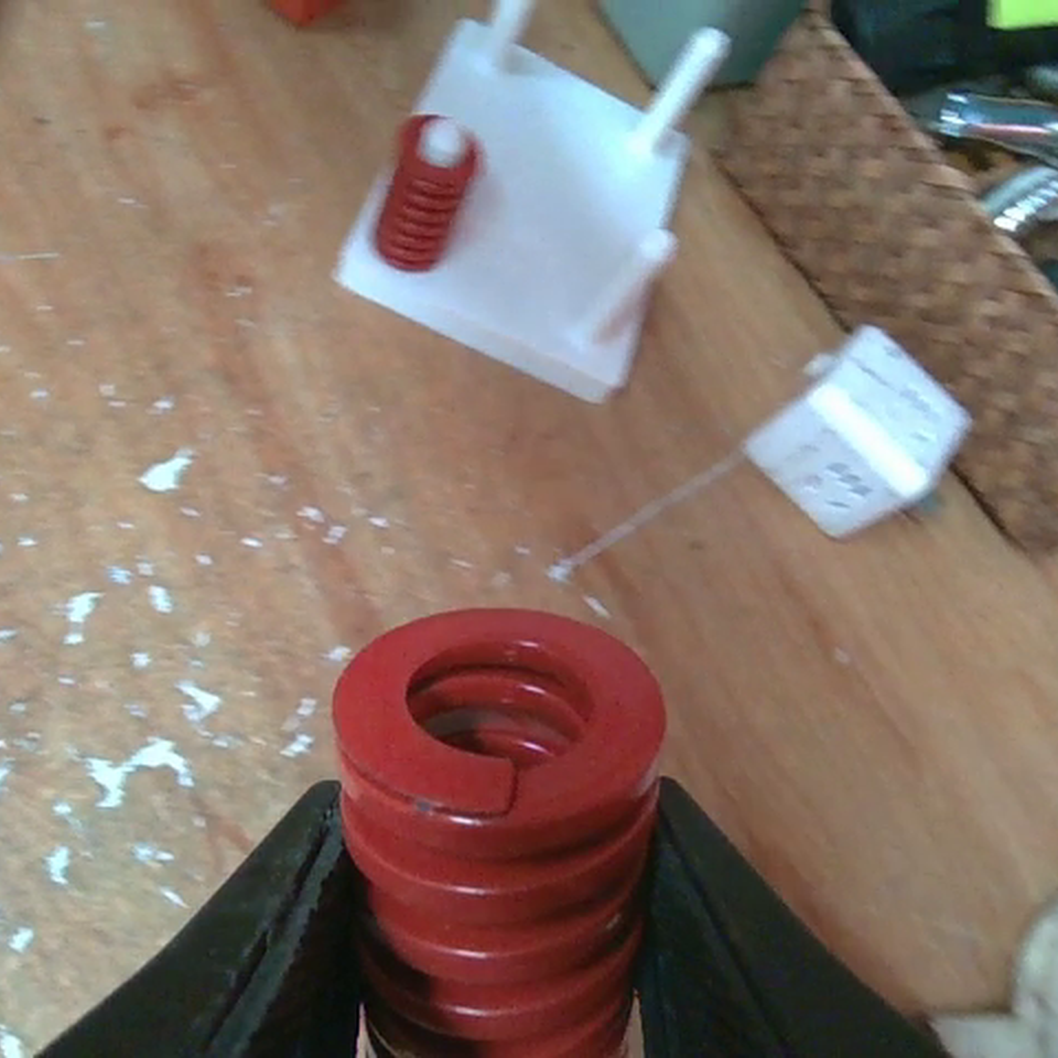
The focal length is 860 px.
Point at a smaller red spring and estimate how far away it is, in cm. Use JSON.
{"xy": [424, 197], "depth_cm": 29.2}
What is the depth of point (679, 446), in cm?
36.2
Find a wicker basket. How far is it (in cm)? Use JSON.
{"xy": [920, 265], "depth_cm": 37.0}
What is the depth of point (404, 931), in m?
0.07
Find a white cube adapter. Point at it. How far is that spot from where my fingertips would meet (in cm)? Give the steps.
Where the fingertips would meet: pixel (501, 820), depth ≈ 9.6 cm
White cube adapter: pixel (869, 430), depth ≈ 32.3 cm
Forward = object depth − fingertip depth = 32.3 − 9.6 = 22.7 cm
Right of the fingertips ≈ 14.2 cm
Down from the fingertips ≈ -6.8 cm
Distance = √(forward² + right² + down²) = √(22.7² + 14.2² + (-6.8)²) = 27.6 cm
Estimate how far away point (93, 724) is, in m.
0.25
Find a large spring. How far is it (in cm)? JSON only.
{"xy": [497, 827], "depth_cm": 6.5}
